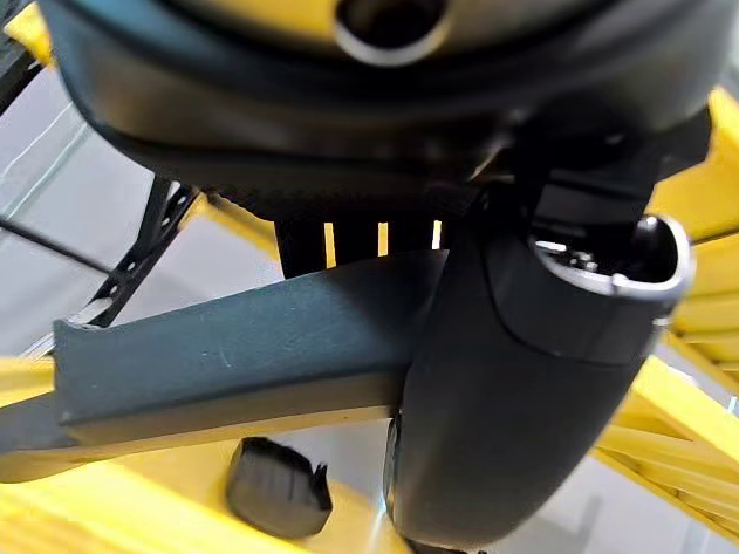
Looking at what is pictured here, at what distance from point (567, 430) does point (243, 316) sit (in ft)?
0.258

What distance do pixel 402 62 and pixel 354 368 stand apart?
5.8cm

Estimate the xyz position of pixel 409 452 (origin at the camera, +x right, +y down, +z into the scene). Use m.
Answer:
(0.009, 0.039, 0.077)

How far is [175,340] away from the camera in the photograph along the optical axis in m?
0.102

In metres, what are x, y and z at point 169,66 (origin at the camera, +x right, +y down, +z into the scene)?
(-0.025, -0.026, 0.047)

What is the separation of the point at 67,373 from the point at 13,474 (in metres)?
0.091

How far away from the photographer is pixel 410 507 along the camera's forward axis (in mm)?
84

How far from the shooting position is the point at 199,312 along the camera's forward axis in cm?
10.3

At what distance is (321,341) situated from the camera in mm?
83

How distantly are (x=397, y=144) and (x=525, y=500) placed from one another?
2.95 inches

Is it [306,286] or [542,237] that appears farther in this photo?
[306,286]

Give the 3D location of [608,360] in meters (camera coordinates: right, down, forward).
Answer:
(0.038, 0.013, 0.054)

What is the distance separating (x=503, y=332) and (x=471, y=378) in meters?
0.010

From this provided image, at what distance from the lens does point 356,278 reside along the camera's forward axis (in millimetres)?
86

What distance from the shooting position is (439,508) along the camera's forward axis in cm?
7.9

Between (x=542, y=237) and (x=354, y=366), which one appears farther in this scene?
(x=354, y=366)

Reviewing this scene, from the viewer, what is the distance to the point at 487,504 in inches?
2.92

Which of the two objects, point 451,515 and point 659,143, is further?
point 451,515

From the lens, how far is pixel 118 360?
0.354 ft

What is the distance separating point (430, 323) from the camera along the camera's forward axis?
6.8 centimetres

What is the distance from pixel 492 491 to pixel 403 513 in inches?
1.09
